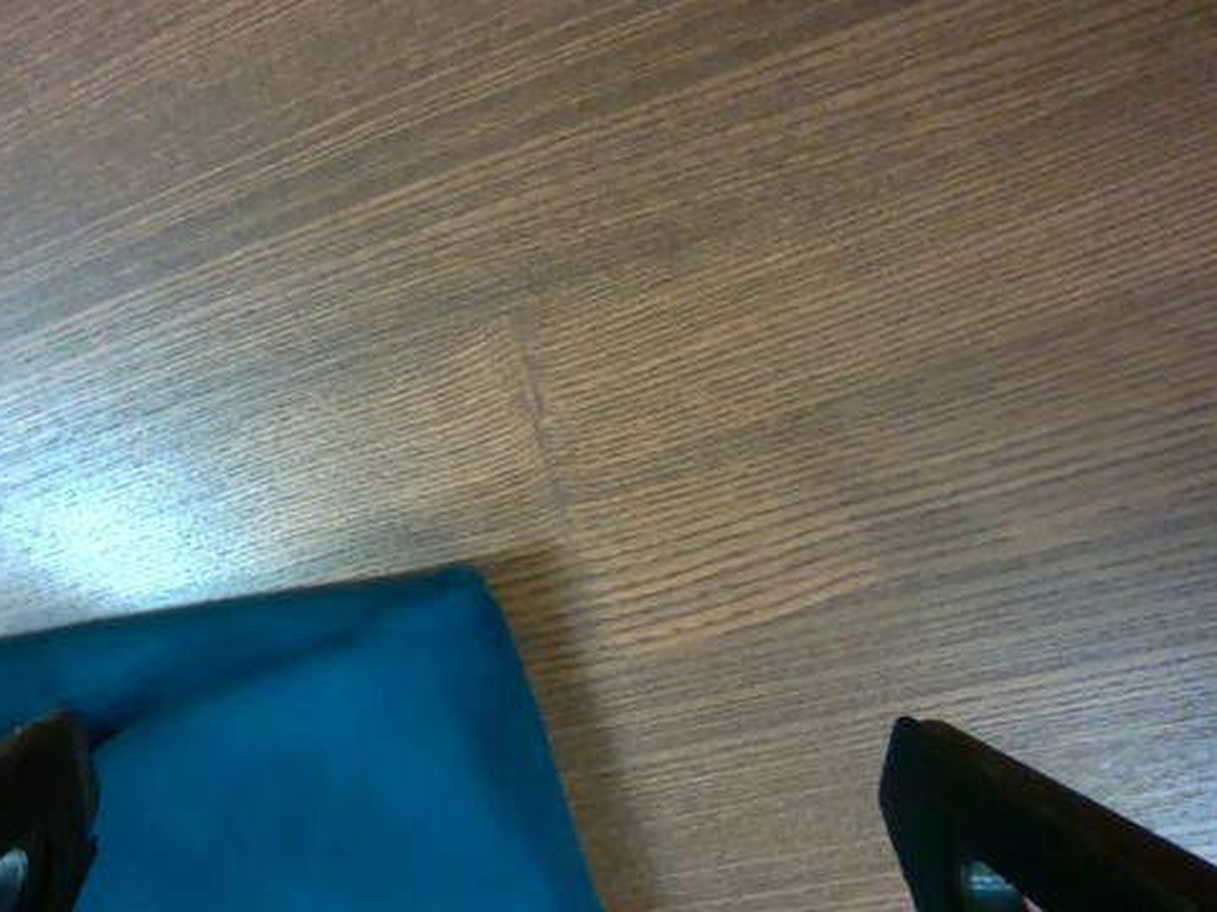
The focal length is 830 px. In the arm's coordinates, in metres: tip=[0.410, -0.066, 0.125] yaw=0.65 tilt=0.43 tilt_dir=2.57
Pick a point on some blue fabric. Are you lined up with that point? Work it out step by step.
Blue fabric: pixel (325, 763)
Where the gripper would land: (586, 565)
Error right in the image ≈ -0.074 m
Error up in the image ≈ -0.059 m
Image right, in the arm's axes = (cos(yaw), sin(yaw)) = (cos(0.65), sin(0.65)) = (0.796, 0.605)
Image up, in the arm's axes = (-sin(yaw), cos(yaw)) = (-0.605, 0.796)
Move = error right × image right + error up × image up = -0.074 × (0.796, 0.605) + (-0.059) × (-0.605, 0.796) = (-0.023, -0.092) m
New position = tip + move = (0.410, -0.066) + (-0.023, -0.092) = (0.387, -0.158) m
Distance to move = √((-0.023)² + (-0.092)²) = 0.095 m
Lined up (within 0.02 m)? 0.095 ≥ 0.02, so no
